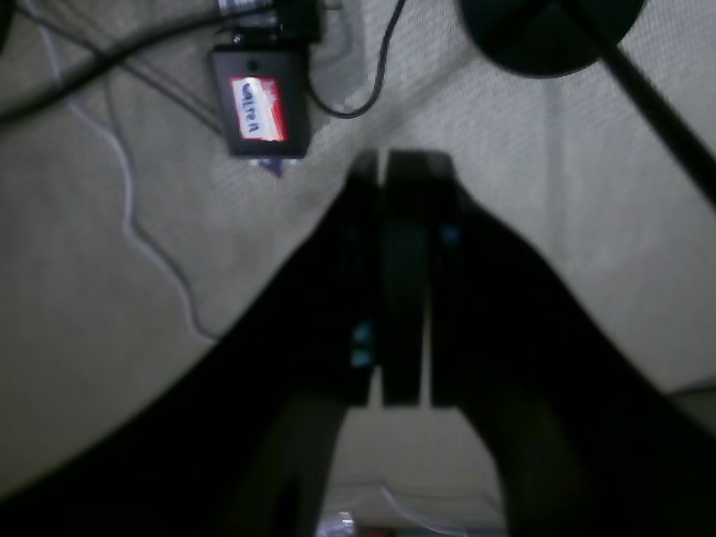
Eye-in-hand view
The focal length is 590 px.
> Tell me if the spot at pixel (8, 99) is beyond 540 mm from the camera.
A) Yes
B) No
B) No
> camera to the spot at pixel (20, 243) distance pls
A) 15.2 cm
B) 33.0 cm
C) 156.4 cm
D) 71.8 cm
B) 33.0 cm
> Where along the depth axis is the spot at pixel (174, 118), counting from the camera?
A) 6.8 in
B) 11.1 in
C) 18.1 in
B) 11.1 in
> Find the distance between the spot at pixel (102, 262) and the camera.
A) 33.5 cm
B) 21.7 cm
A) 33.5 cm
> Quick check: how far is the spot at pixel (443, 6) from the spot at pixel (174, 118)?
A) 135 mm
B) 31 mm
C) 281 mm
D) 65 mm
A) 135 mm
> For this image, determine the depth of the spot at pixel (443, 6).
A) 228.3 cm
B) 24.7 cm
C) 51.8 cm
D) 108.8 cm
B) 24.7 cm
